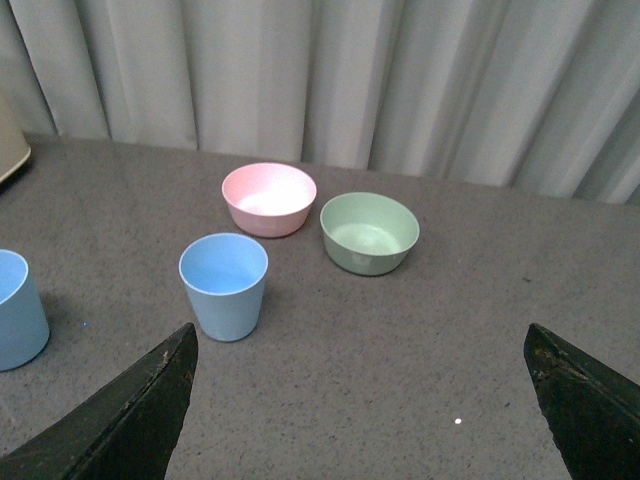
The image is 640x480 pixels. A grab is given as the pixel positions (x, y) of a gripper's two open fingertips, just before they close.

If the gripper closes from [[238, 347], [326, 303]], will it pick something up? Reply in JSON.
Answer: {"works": false, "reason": "misses"}

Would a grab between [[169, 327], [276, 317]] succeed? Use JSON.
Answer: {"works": false, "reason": "slips"}

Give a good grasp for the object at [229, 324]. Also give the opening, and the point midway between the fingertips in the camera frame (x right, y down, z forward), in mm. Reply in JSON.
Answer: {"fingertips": [[174, 290], [274, 281]], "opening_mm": 90, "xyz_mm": [-87, 38, 366]}

